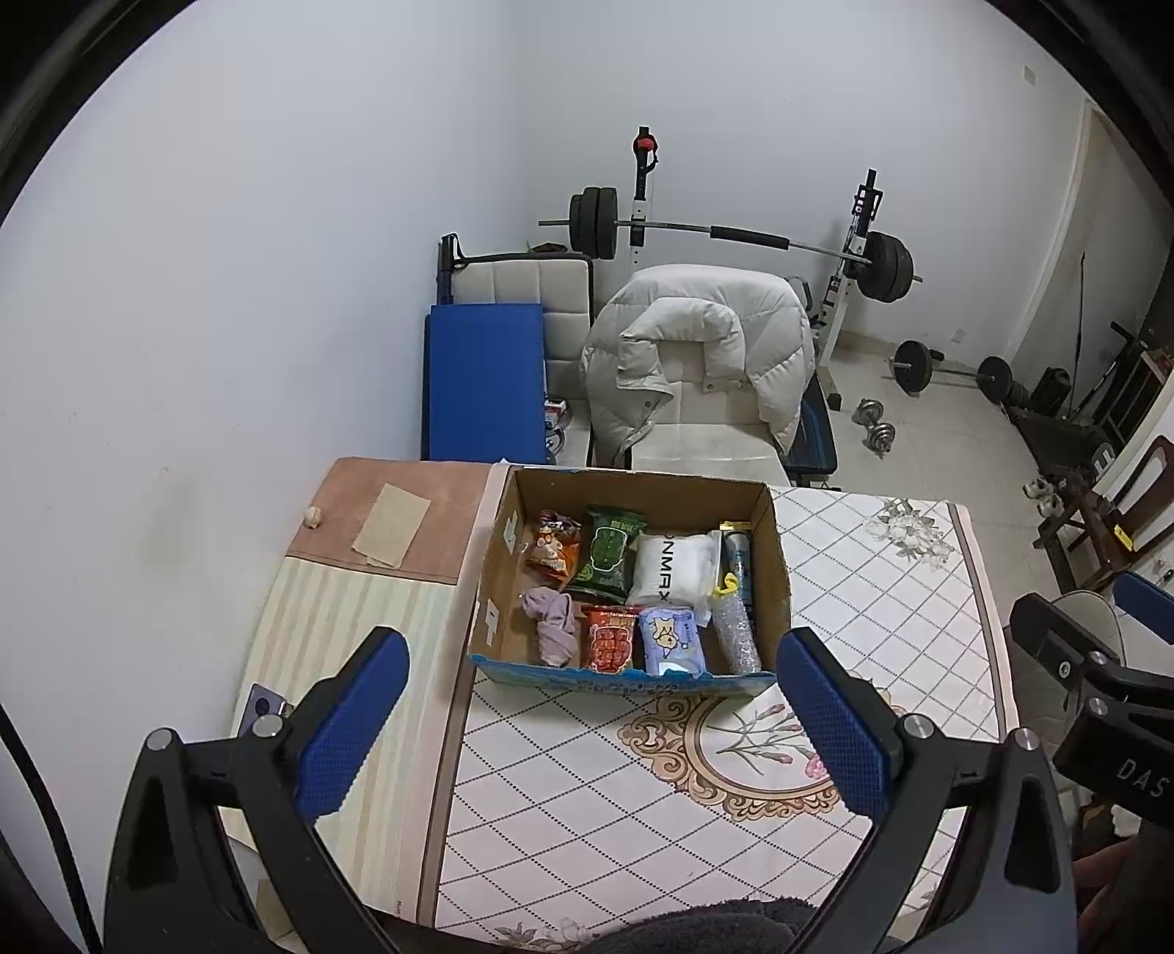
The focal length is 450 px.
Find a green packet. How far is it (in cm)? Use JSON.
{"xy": [601, 574], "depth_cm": 52.9}
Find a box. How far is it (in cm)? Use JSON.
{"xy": [679, 505], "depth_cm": 56.8}
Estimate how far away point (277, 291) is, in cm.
48.2
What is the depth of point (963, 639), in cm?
47.4
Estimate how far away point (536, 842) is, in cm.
37.3
